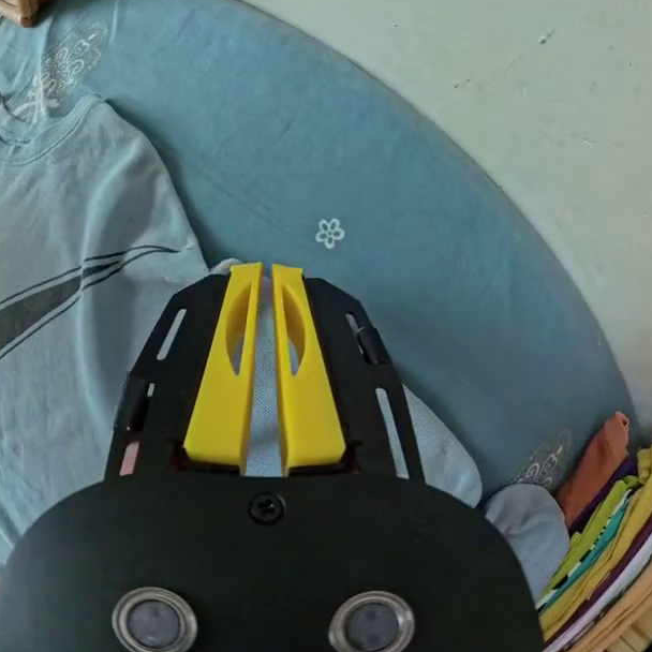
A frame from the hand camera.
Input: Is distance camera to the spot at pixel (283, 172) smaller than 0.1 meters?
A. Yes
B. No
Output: B
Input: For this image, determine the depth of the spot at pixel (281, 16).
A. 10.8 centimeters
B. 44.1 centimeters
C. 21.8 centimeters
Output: C
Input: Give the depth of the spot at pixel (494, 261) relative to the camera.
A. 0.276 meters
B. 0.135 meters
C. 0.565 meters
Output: A
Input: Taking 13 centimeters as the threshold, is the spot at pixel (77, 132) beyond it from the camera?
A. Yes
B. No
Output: A
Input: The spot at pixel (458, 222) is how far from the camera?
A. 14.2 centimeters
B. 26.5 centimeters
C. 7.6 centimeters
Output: B
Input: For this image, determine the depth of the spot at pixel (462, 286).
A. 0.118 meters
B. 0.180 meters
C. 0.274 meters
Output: C
